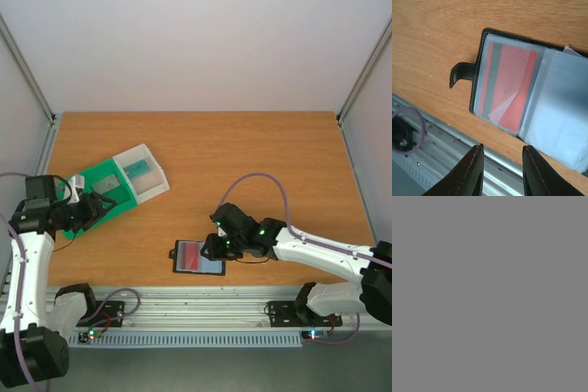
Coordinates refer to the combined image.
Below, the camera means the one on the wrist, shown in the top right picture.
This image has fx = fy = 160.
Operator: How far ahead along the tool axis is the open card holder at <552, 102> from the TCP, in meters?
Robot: 0.056 m more.
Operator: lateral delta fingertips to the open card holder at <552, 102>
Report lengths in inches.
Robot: 1.7 in to the right or so.
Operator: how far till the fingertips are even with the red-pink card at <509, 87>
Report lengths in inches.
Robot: 3.2 in in the pointing direction.
